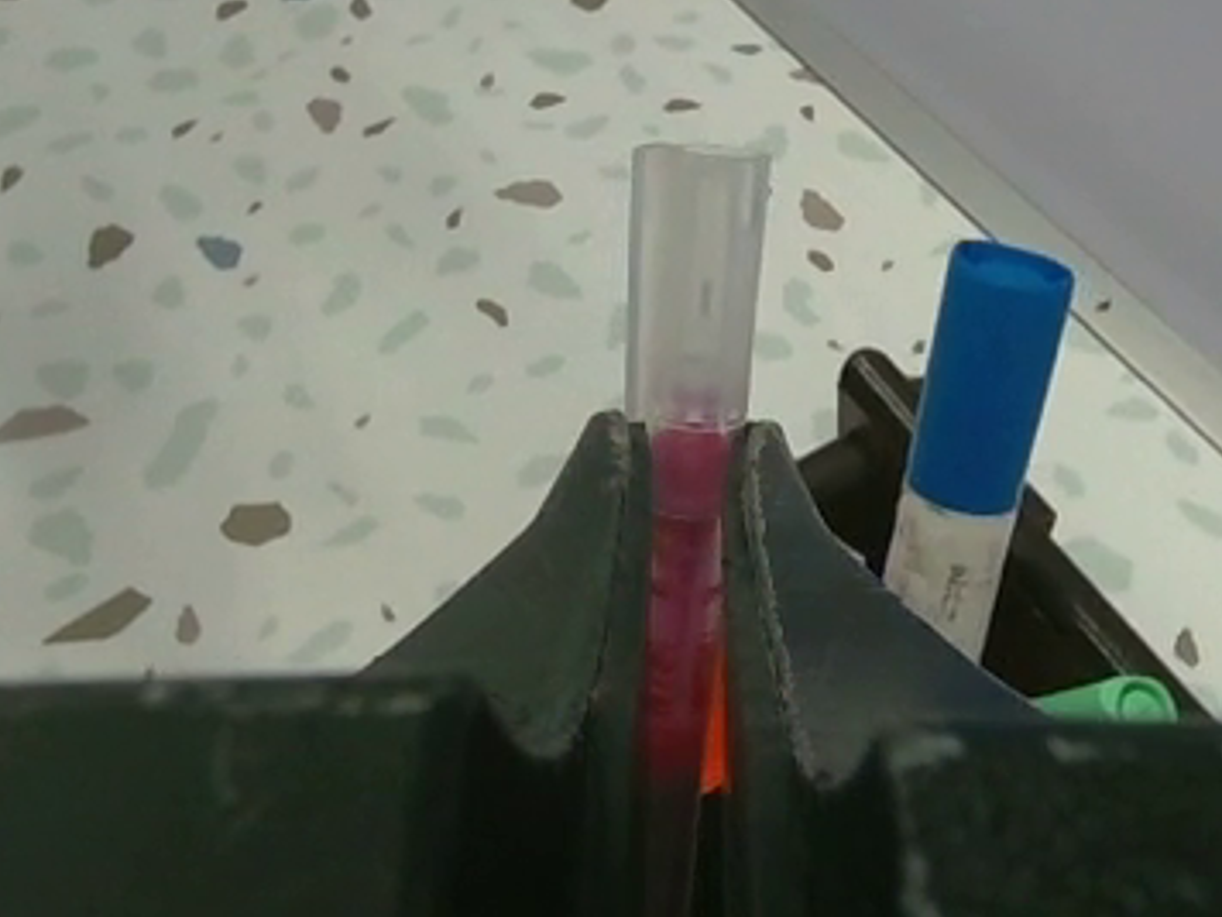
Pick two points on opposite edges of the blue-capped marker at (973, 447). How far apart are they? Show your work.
True size ~ 1.4 cm
Opposite edges: (917, 433), (1027, 461)
Size in pixels = sqrt((1027 - 917)**2 + (461 - 433)**2) = 114 px
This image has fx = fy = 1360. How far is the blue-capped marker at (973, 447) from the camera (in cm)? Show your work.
Distance from the camera = focal length * true size / size in pixels = 1360 * 1.4 / 114 = 16.7 cm
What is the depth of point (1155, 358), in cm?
41.8
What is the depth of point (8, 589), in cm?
35.7
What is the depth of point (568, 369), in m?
0.405
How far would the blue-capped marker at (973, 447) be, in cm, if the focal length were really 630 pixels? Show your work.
Distance from the camera = focal length * true size / size in pixels = 630 * 1.4 / 114 = 7.7 cm
